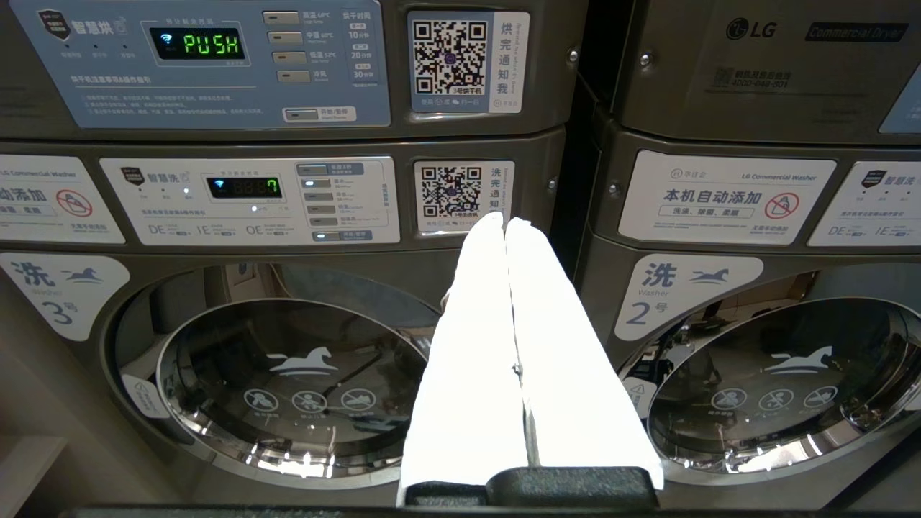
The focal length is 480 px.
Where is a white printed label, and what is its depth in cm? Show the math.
Location: (701, 198)
Edges: (628, 194), (813, 204)
Span in pixels = √((813 - 628)² + (204 - 194)²) = 185 px
Actual span ≈ 19.1 cm
Distance from the camera = focal length · actual span / span in pixels = 480 · 19.1 / 185 = 49.6 cm
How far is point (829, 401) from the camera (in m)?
0.760
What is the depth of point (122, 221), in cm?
49.7
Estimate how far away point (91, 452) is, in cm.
84.1
